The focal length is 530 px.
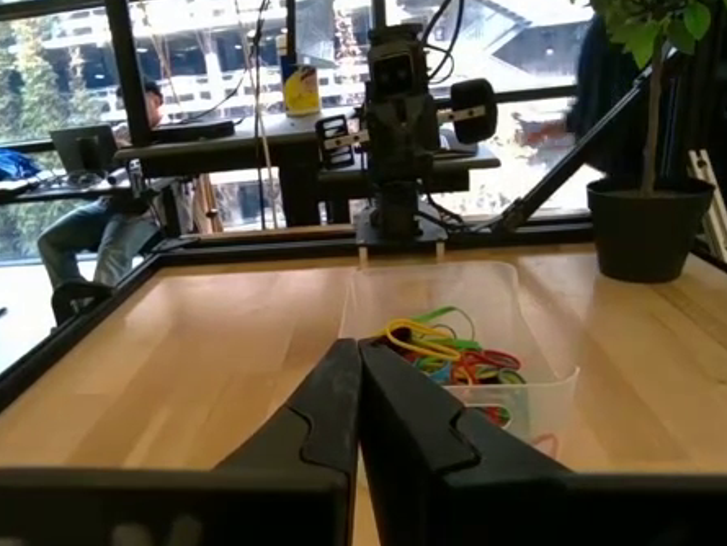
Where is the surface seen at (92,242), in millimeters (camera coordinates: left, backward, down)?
(1436, -2662, -160)

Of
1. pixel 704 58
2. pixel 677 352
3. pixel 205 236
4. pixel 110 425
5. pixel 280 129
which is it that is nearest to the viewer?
pixel 110 425

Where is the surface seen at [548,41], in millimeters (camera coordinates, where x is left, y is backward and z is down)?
(-918, -2758, -1163)

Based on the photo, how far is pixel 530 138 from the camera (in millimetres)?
2959

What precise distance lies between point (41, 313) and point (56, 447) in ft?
10.469

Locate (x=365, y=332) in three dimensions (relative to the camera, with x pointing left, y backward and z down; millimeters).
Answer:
(0, -538, 60)

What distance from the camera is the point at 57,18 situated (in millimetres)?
2661

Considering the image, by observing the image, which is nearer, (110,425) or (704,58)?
(110,425)

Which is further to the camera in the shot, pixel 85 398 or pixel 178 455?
pixel 85 398

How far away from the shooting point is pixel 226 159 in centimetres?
107.1

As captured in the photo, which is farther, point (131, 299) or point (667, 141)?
point (667, 141)

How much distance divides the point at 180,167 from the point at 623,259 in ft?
2.790

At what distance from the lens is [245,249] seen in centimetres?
77.3

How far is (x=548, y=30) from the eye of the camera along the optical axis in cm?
274.1

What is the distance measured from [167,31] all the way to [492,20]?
164.3 cm

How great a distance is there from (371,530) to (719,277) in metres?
0.515

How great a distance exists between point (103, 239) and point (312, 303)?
227.9 cm

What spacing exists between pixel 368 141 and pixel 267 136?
1.713ft

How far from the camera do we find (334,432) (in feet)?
0.223

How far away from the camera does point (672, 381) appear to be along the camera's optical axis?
1.404 ft

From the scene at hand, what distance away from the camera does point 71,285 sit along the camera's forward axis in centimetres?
63.1

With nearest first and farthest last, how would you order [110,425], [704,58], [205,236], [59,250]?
[110,425] → [704,58] → [205,236] → [59,250]

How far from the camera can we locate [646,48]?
1.923 feet
